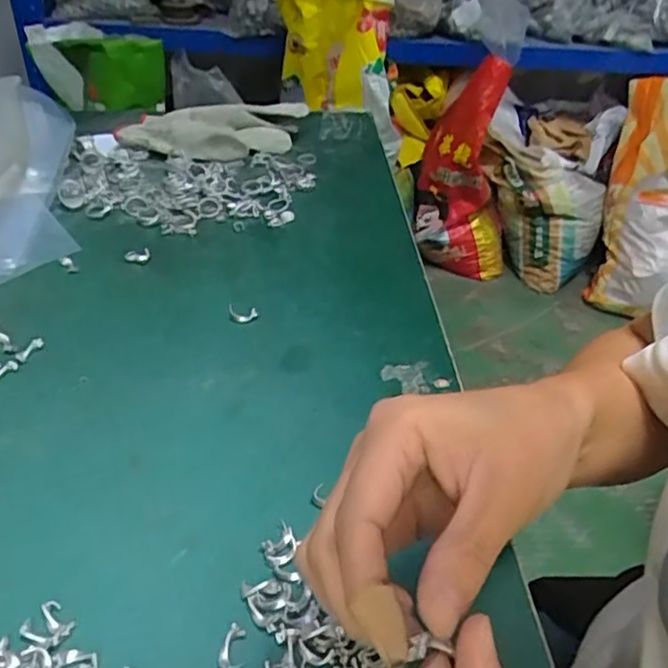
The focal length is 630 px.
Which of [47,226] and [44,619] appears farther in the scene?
[47,226]

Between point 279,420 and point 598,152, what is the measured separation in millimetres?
1855

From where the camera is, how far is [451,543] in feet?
0.63

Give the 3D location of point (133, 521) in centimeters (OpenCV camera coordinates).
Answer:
(-10.8, 10.1, 33.8)

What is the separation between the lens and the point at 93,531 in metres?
0.33

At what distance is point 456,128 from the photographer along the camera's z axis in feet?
5.34

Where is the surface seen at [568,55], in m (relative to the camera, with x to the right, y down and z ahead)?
(0.644, -0.766, 1.728)

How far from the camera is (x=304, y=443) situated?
38.5cm

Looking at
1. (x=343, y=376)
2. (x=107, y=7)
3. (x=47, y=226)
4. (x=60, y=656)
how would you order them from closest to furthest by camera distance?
(x=60, y=656), (x=343, y=376), (x=47, y=226), (x=107, y=7)

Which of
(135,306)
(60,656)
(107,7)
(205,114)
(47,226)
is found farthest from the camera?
(107,7)

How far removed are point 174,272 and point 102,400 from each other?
0.14 m

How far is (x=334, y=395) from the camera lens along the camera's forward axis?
0.41 metres

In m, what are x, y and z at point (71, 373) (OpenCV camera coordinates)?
(-0.175, 0.026, 0.419)

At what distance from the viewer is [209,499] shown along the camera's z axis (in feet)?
1.16

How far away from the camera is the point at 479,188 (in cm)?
171.2

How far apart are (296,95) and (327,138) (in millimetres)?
985

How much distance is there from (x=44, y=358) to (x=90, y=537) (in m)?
0.15

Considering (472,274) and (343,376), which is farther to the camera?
(472,274)

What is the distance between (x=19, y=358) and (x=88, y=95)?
4.069 feet

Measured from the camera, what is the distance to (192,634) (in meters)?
0.29

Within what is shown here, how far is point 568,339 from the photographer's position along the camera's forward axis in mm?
1690

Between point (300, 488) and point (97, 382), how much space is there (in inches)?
6.23

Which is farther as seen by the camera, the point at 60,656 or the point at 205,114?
the point at 205,114
